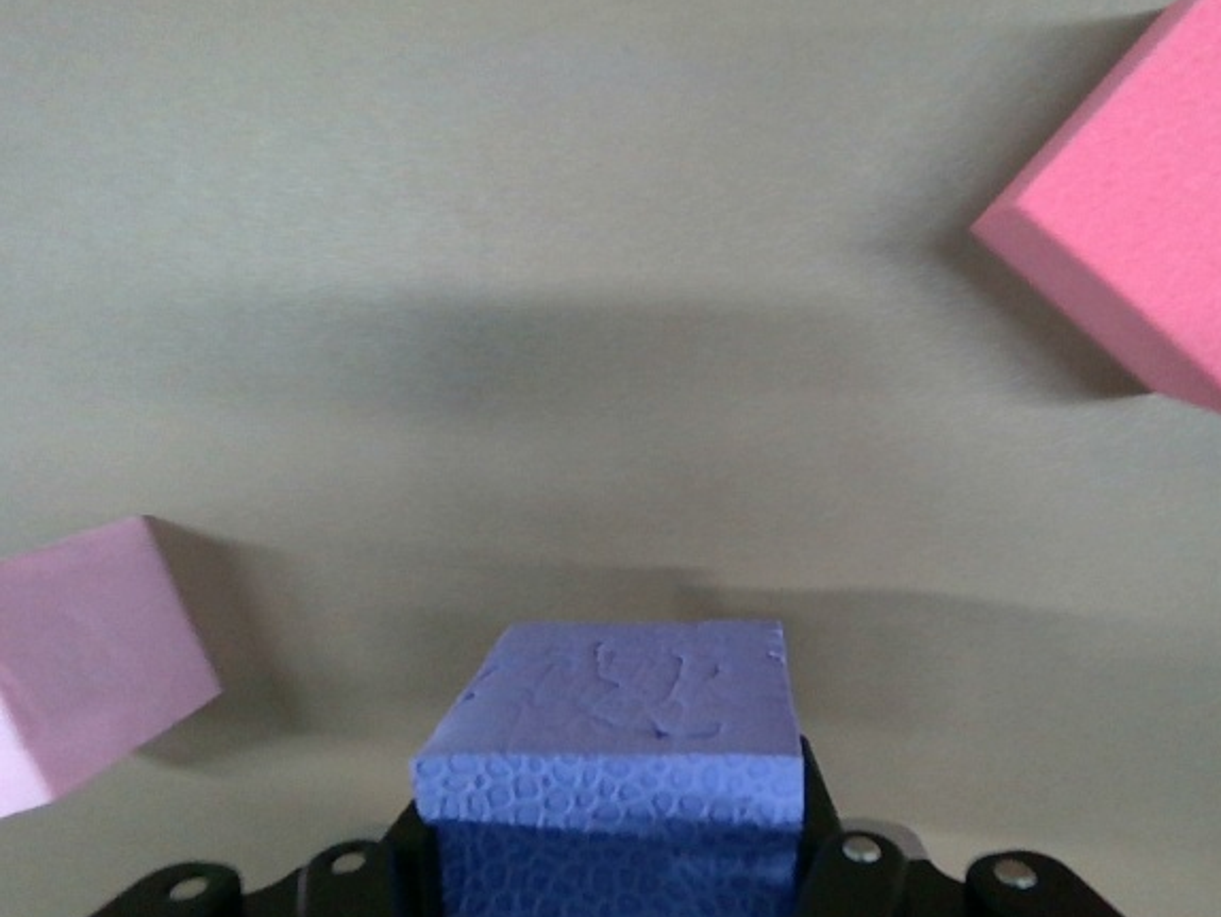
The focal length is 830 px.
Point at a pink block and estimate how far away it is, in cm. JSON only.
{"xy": [101, 658], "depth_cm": 23.2}
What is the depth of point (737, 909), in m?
0.117
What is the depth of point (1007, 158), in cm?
18.9
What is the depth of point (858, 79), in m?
0.192
